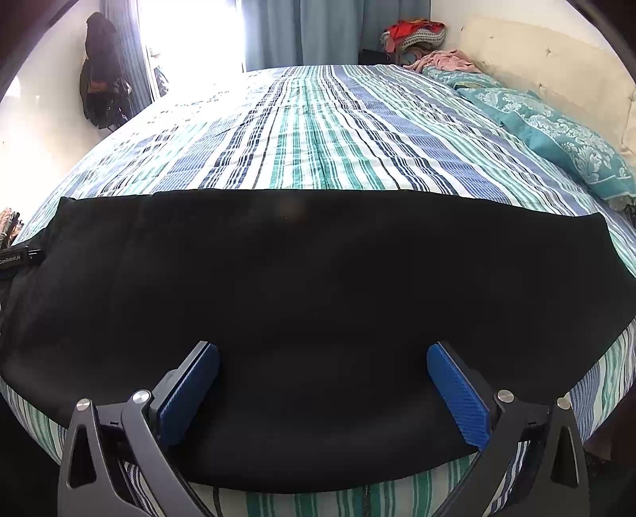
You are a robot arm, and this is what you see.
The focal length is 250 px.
the surface at column 143, row 348 z-depth = 4.2 inches
proximity winner the surface at column 400, row 207 vs the surface at column 286, row 147 = the surface at column 400, row 207
bed pixel = column 318, row 131
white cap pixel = no white cap visible
